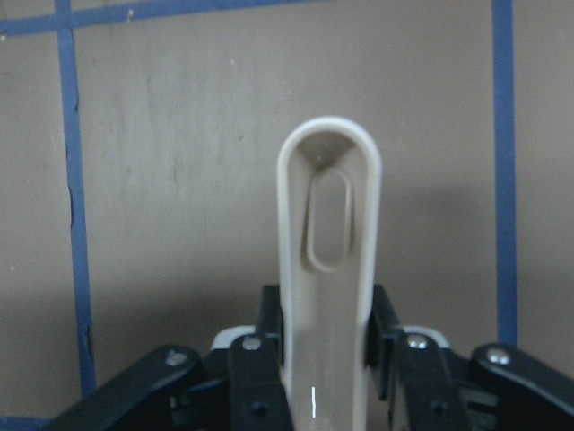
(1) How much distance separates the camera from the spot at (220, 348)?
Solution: 11.4 centimetres
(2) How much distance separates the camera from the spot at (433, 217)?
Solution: 21.8 centimetres
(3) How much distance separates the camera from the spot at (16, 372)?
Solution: 25.8 centimetres
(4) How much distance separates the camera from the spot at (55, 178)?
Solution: 24.7 centimetres
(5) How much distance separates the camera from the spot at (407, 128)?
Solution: 21.7 centimetres
